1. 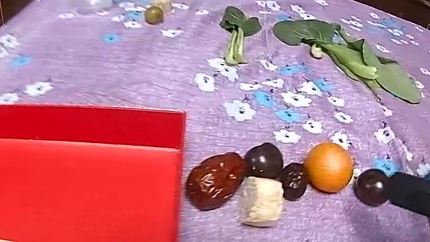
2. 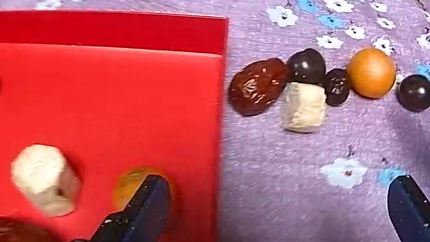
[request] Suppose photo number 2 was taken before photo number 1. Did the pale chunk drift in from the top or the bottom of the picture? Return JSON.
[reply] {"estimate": "the top"}
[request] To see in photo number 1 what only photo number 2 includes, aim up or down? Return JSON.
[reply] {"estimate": "down"}
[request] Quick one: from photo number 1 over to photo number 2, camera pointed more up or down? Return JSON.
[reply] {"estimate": "down"}
